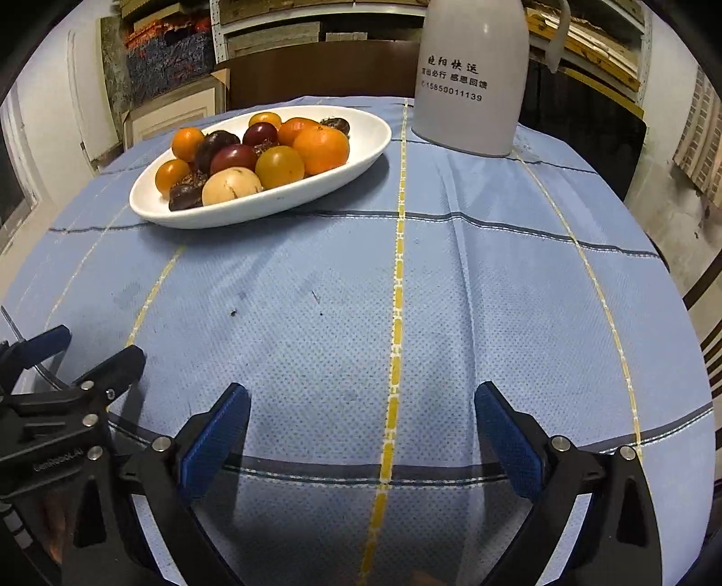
Find the distance between the spot at (377, 189) and the camera.
=> 21.1 cm
Find the distance between the spot at (420, 398) and the camera.
=> 11.3 cm
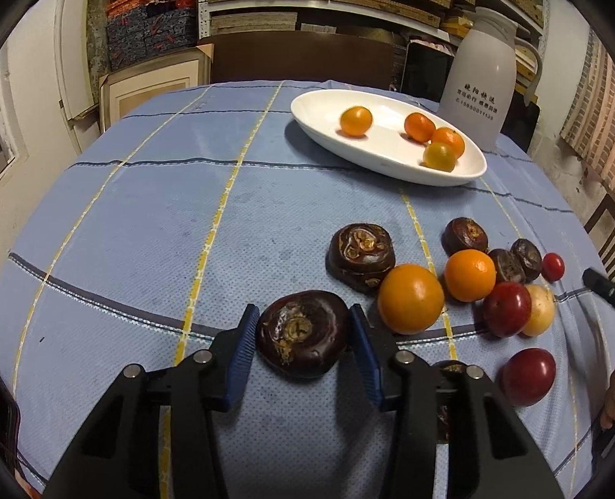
Find the distance between the spot at (225, 452) and the camera.
=> 8.0 cm
Find the distance between the spot at (338, 310) and the camera.
=> 11.0 cm
